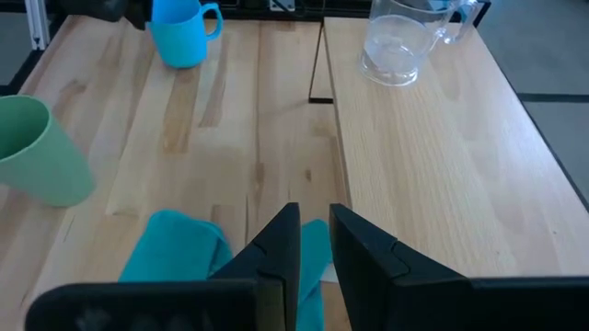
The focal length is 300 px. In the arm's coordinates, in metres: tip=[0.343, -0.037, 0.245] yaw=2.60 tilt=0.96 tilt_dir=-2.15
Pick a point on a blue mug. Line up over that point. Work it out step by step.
Blue mug: pixel (175, 49)
Where the gripper would land: (289, 317)
Gap right in the picture ≈ -0.182 m
Gap up in the picture ≈ 0.363 m
Picture right, in the arm's axes = (cos(yaw), sin(yaw)) = (cos(2.60), sin(2.60)) = (-0.857, 0.516)
Picture up, in the arm's axes = (-sin(yaw), cos(yaw)) = (-0.516, -0.857)
Move = gap right × picture right + gap up × picture up = -0.182 × (-0.857, 0.516) + 0.363 × (-0.516, -0.857) = (-0.031, -0.405) m
New position = tip + move = (0.343, -0.037) + (-0.031, -0.405) = (0.312, -0.442) m
Distance to move = √((-0.031)² + (-0.405)²) = 0.406 m
Lined up to begin with (within 0.02 m)? 0.406 ≥ 0.02, so no
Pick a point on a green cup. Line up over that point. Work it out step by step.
Green cup: pixel (43, 165)
Where the gripper would land: (289, 317)
Gap right in the picture ≈ -0.254 m
Gap up in the picture ≈ 0.124 m
Picture right, in the arm's axes = (cos(yaw), sin(yaw)) = (cos(2.60), sin(2.60)) = (-0.857, 0.516)
Picture up, in the arm's axes = (-sin(yaw), cos(yaw)) = (-0.516, -0.857)
Move = gap right × picture right + gap up × picture up = -0.254 × (-0.857, 0.516) + 0.124 × (-0.516, -0.857) = (0.154, -0.237) m
New position = tip + move = (0.343, -0.037) + (0.154, -0.237) = (0.497, -0.274) m
Distance to move = √(0.154² + (-0.237)²) = 0.283 m
Lined up to begin with (within 0.02 m)? 0.283 ≥ 0.02, so no
